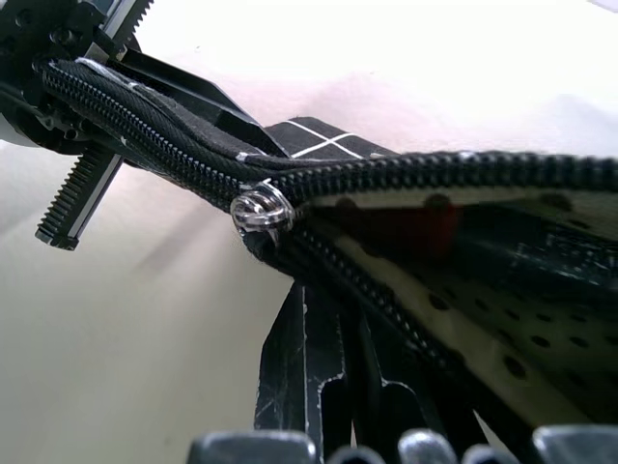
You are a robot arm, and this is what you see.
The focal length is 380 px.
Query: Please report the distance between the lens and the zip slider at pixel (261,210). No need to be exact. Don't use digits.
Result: Fifty-eight millimetres.
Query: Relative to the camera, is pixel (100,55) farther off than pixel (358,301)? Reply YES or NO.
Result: YES.
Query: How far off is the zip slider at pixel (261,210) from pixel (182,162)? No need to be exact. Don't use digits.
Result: Twenty-two millimetres.
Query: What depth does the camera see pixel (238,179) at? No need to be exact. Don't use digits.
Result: Sixty-five millimetres.
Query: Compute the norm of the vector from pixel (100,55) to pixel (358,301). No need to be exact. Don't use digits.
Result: One hundred three millimetres.
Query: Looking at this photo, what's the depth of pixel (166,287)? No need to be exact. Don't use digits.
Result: One hundred seventy-two millimetres.
